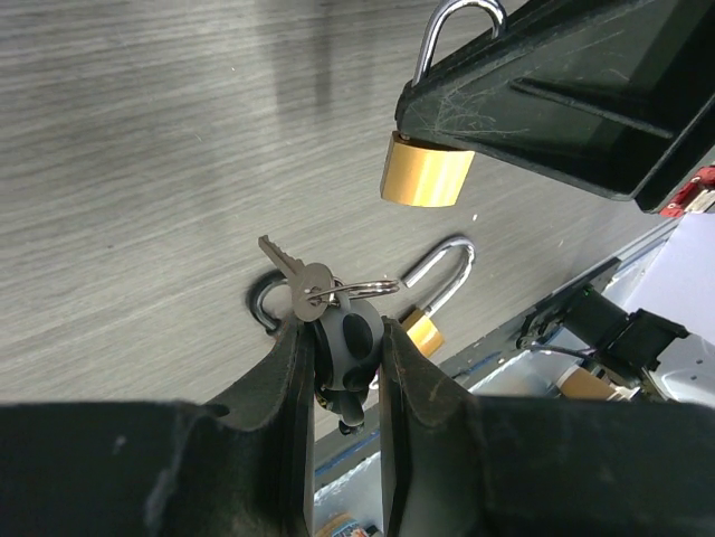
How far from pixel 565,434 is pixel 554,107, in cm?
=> about 11.5 centimeters
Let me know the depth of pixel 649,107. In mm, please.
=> about 119 millimeters
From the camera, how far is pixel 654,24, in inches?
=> about 4.1 inches
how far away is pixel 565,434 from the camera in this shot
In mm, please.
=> about 33 millimeters
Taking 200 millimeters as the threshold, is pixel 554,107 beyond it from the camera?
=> no
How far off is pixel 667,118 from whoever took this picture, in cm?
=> about 11.7 centimeters
